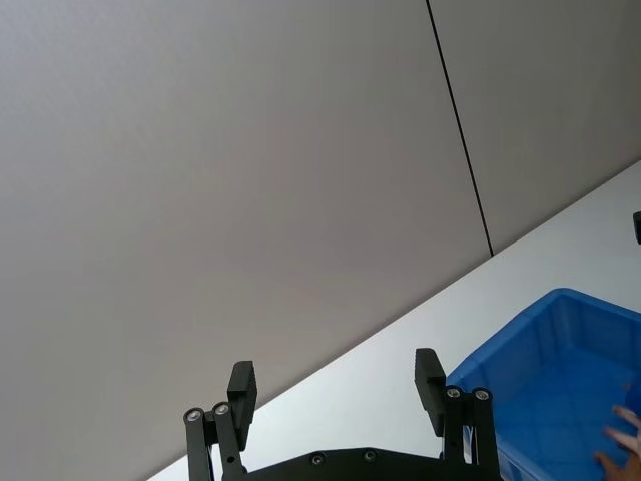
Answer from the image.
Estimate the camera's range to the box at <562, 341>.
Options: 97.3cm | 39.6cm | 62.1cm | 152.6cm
39.6cm
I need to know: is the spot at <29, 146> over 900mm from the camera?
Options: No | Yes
No
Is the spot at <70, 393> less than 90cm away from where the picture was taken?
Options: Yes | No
Yes
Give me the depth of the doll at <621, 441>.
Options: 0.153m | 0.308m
0.308m
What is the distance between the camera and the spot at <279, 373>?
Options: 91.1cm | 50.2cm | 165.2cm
50.2cm
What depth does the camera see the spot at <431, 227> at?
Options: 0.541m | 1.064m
0.541m
